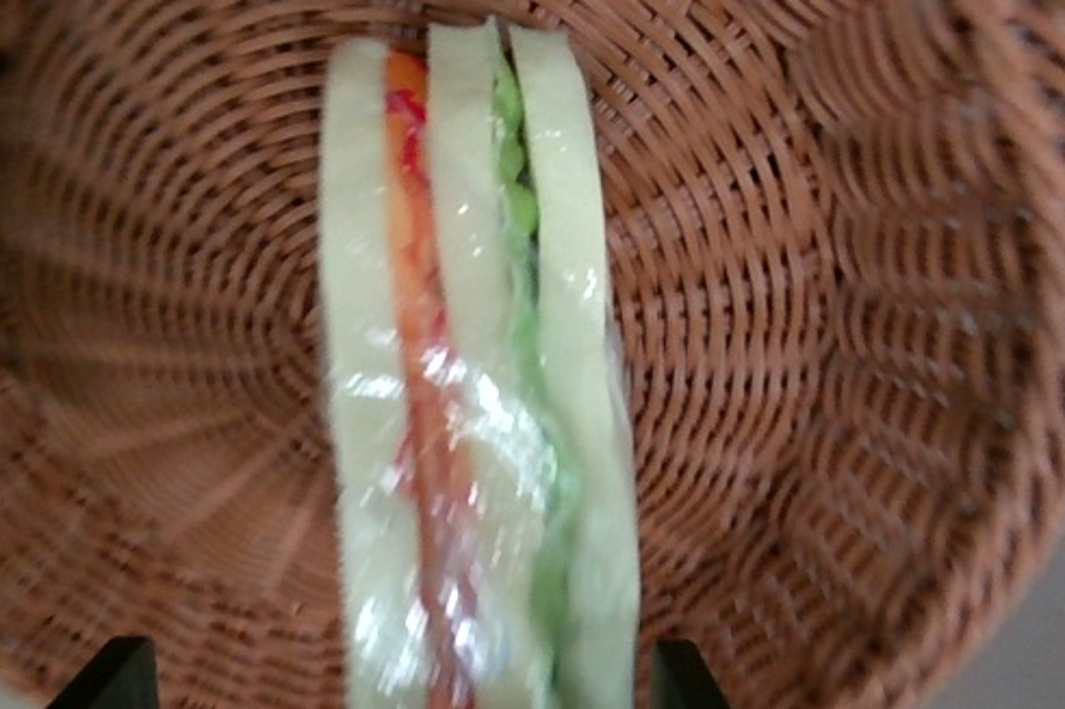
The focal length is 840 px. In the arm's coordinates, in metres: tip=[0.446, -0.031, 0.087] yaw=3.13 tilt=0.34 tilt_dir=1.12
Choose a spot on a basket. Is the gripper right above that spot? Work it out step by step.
Basket: pixel (812, 285)
Spot straight below the gripper: (409, 651)
Gap right in the image ≈ 0.081 m
Gap up in the image ≈ 0.053 m
Image right, in the arm's axes = (cos(yaw), sin(yaw)) = (cos(3.13), sin(3.13)) = (-1.000, 0.012)
Image up, in the arm's axes = (-sin(yaw), cos(yaw)) = (-0.012, -1.000)
Move = gap right × image right + gap up × image up = 0.081 × (-1.000, 0.012) + 0.053 × (-0.012, -1.000) = (-0.082, -0.052) m
Target = tip + move = (0.446, -0.031) + (-0.082, -0.052) = (0.364, -0.083) m
Length of the move = √((-0.082)² + (-0.052)²) = 0.097 m
Lined up (within 0.02 m)? 0.097 ≥ 0.02, so no
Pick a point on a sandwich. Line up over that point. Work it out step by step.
Sandwich: pixel (467, 482)
Spot straight below the gripper: (409, 651)
Gap right in the image ≈ 0.013 m
Gap up in the image ≈ 0.042 m
Image right, in the arm's axes = (cos(yaw), sin(yaw)) = (cos(3.13), sin(3.13)) = (-1.000, 0.012)
Image up, in the arm's axes = (-sin(yaw), cos(yaw)) = (-0.012, -1.000)
Move = gap right × image right + gap up × image up = 0.013 × (-1.000, 0.012) + 0.042 × (-0.012, -1.000) = (-0.014, -0.042) m
Target = tip + move = (0.446, -0.031) + (-0.014, -0.042) = (0.432, -0.073) m
Length of the move = √((-0.014)² + (-0.042)²) = 0.044 m
Lined up before moving (within 0.02 m)? 0.044 ≥ 0.02, so no
